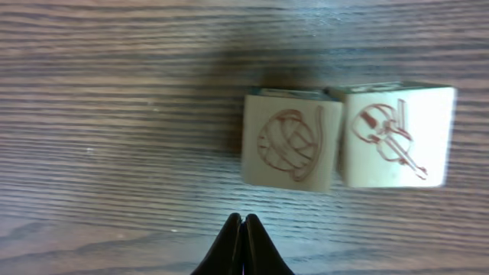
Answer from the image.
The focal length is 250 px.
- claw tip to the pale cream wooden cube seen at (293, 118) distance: 48 millimeters
